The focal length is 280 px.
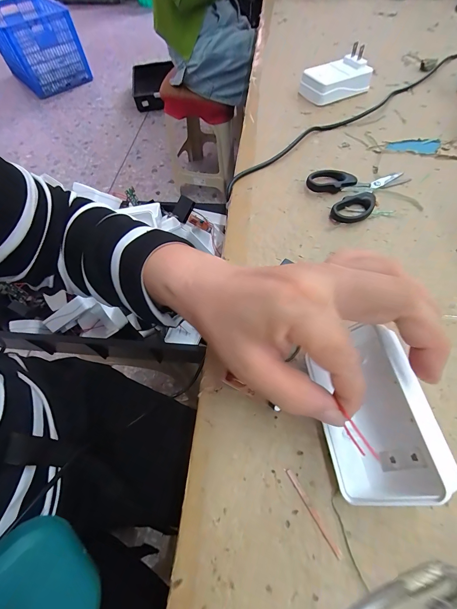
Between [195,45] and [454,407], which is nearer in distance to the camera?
[454,407]

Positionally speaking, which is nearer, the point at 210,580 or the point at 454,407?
the point at 210,580

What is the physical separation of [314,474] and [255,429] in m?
0.043

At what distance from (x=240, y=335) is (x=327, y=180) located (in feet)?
0.789

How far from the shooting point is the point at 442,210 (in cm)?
28.1

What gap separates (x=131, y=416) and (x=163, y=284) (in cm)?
25.2

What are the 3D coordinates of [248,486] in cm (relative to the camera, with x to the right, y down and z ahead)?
(1.2, 11.0, 17.1)

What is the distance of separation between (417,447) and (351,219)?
7.79 inches

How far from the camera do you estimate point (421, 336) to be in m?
0.128

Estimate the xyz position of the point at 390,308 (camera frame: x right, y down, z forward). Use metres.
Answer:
(0.074, 0.002, 0.130)

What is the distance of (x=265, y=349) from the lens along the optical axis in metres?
0.140

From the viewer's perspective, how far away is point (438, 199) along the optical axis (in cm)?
28.9

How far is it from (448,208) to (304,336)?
0.261 metres

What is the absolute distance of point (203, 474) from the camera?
0.175 meters

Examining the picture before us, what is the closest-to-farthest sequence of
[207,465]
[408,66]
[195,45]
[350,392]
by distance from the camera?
[350,392] < [207,465] < [408,66] < [195,45]

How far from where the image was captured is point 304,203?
29.5cm

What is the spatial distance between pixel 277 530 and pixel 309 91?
1.624ft

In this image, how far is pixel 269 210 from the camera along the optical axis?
0.962ft

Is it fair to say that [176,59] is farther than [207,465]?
Yes

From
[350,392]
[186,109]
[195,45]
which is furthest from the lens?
[186,109]

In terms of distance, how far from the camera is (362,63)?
1.293ft

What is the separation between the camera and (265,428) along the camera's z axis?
0.188m

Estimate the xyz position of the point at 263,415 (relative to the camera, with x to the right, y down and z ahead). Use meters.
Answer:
(0.023, 0.074, 0.191)
